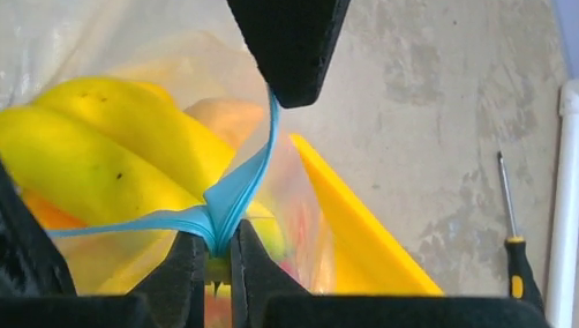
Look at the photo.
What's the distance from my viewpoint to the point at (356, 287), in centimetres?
That's 51.5 centimetres.
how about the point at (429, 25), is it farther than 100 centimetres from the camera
no
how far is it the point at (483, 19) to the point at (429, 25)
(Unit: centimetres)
Straight line: 8.9 centimetres.
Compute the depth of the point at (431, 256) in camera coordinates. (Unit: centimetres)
Somewhere near 56.3 centimetres.
